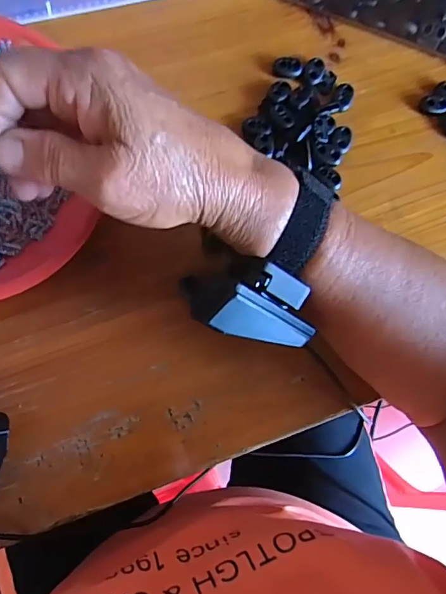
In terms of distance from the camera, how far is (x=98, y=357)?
1.001ft

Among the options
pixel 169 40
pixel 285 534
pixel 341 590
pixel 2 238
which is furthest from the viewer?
pixel 169 40

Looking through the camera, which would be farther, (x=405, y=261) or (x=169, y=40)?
(x=169, y=40)

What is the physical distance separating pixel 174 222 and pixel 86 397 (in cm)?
13.5

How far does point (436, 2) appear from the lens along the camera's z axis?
16.37 inches

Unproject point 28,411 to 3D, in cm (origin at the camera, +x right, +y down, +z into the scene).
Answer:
(-12.7, 7.5, 28.4)

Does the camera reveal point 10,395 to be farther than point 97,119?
Yes

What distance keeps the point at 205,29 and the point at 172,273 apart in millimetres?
197

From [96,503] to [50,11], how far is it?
0.349m

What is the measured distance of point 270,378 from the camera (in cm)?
32.6

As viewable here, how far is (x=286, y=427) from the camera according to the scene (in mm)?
325

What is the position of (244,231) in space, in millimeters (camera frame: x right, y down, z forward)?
(9, -31, 247)

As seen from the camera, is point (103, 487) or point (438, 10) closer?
point (103, 487)

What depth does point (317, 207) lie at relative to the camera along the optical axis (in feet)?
0.837

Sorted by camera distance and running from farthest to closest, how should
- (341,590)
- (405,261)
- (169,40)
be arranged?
1. (169,40)
2. (405,261)
3. (341,590)

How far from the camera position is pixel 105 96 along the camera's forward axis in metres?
0.209

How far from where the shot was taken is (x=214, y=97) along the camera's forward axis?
14.69 inches

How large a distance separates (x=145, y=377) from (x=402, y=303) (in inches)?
6.34

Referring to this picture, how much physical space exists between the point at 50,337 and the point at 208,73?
22.8 cm

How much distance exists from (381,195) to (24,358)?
11.37 inches

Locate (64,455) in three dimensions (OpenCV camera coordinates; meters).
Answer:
(-0.104, 0.104, 0.283)

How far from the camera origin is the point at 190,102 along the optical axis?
36.6 cm

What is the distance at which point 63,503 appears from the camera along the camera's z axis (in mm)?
281
